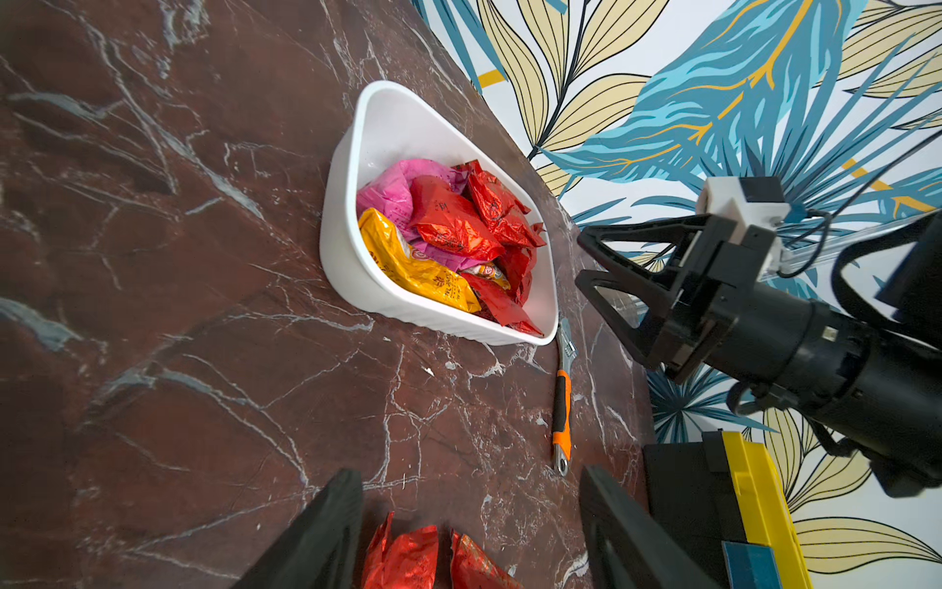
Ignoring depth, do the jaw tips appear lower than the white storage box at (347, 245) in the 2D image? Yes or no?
Yes.
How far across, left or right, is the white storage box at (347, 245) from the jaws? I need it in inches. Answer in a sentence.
The lateral move that lines the hand up with the white storage box at (347, 245) is 2.8 in to the left.
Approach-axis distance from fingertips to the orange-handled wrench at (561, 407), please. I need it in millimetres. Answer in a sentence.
Ignoring sideways offset, the orange-handled wrench at (561, 407) is ahead of the fingertips along the tool axis by 246 mm.
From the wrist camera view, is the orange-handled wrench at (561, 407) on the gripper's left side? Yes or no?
No
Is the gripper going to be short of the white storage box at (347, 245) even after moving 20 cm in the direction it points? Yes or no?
No
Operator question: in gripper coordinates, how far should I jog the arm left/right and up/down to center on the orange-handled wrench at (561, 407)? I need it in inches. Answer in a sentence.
The in-plane displacement from the gripper axis to the orange-handled wrench at (561, 407) amounts to 4.5 in to the right and 8.6 in down.
